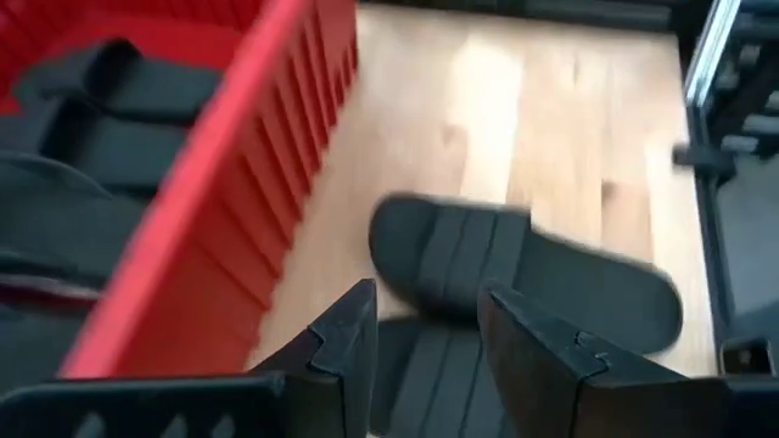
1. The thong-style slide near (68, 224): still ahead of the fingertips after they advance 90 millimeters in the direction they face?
Yes.
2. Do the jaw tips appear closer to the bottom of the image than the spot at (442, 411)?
No.
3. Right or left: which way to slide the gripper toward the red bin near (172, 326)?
Left.
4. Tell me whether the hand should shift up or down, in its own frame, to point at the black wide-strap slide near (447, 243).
Down.
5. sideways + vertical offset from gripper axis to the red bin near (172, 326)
12.0 centimeters left, then 6.0 centimeters down.
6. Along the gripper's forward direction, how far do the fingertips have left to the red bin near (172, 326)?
6.8 centimeters.
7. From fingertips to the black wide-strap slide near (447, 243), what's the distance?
21.5 centimeters.
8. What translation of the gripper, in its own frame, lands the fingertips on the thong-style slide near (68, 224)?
27.9 centimeters left, then 5.6 centimeters down, then 20.5 centimeters forward.
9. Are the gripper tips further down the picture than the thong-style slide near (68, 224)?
Yes.
